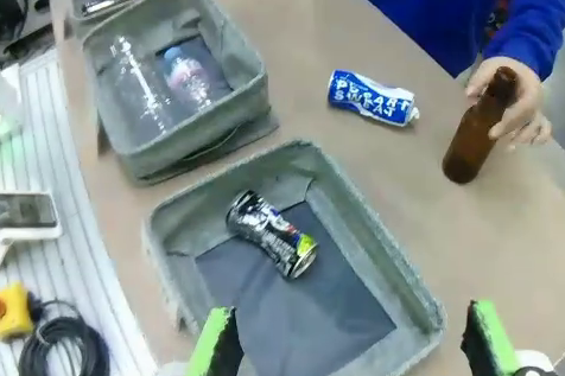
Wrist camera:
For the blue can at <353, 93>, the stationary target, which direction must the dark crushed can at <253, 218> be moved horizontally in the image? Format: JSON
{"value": "right"}
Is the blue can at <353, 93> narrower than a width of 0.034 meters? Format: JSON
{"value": false}
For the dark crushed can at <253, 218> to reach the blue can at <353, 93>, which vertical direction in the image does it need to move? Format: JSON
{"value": "up"}
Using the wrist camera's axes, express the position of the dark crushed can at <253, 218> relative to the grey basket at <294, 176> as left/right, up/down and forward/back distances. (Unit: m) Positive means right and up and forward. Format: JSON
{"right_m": -0.041, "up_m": -0.051, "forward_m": -0.066}
